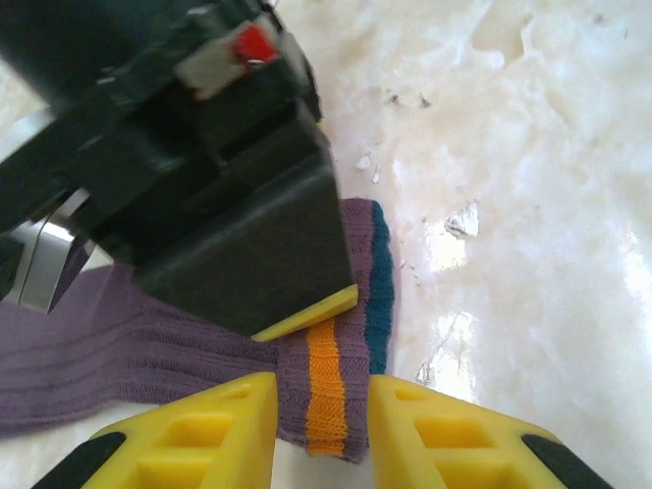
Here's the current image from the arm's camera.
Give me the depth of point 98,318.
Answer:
20 centimeters
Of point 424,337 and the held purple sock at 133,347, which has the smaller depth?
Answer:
point 424,337
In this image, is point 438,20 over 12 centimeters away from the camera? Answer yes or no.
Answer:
yes
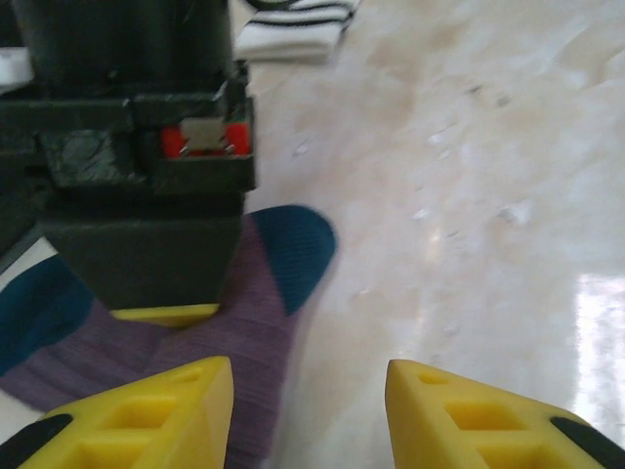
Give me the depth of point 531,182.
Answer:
18 centimeters
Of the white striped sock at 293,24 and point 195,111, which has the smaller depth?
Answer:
point 195,111
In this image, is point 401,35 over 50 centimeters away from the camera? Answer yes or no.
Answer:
no
